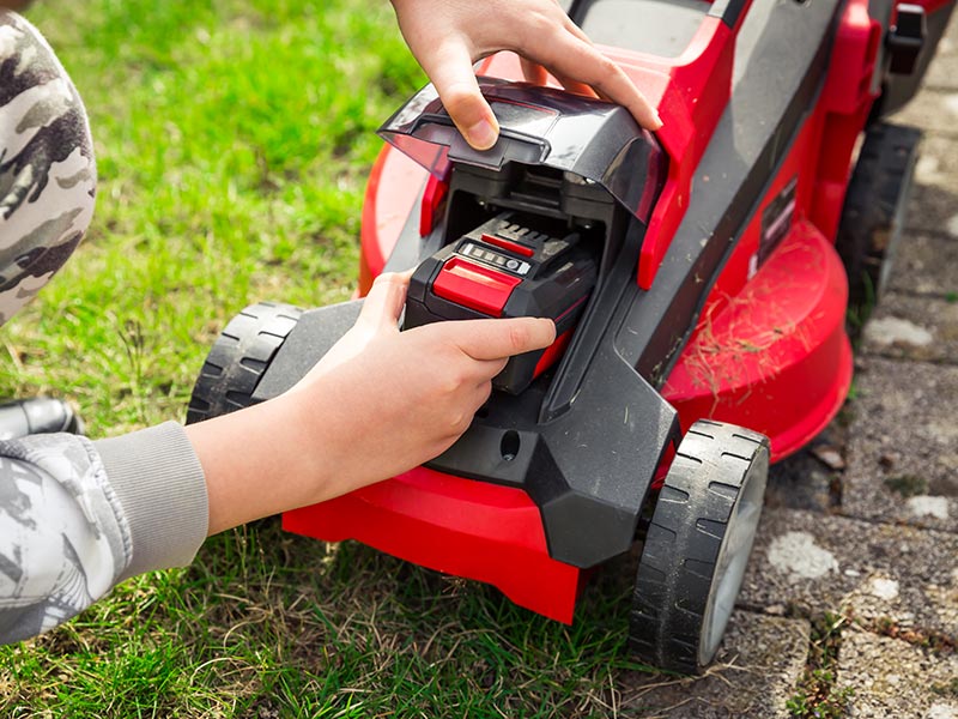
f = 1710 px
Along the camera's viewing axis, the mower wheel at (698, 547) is 103.0 centimetres out.
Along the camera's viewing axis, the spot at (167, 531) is 95.8 centimetres out.
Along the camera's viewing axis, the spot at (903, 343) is 144.2 centimetres out.
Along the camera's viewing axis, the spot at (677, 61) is 115.2 centimetres out.
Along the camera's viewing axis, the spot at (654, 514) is 104.5 centimetres out.
